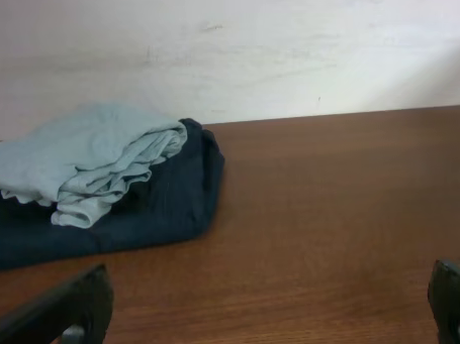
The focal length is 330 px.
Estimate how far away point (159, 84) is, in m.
0.57
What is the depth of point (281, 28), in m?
0.54
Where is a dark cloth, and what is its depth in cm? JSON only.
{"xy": [5, 237], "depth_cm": 31.2}
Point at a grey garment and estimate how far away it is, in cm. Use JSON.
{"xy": [73, 165], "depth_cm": 32.0}
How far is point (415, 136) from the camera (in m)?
0.53
